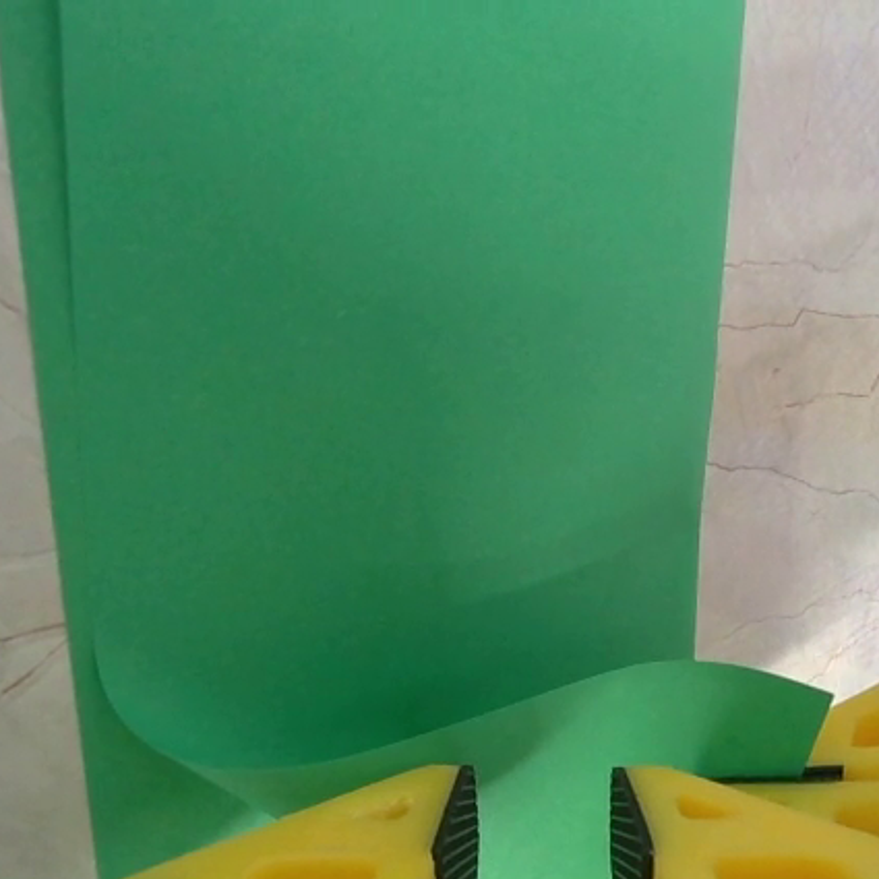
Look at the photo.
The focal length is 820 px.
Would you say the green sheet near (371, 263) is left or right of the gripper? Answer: With respect to the fingers, the green sheet near (371, 263) is located on the left.
